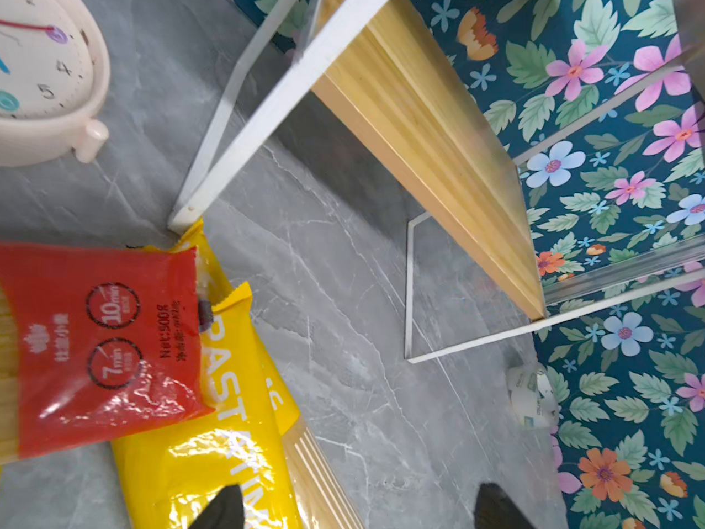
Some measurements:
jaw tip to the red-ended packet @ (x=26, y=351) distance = 14.4 cm.
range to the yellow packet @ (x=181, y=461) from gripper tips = 14.2 cm.
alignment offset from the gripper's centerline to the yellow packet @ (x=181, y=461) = 9.4 cm left, 7.3 cm down.
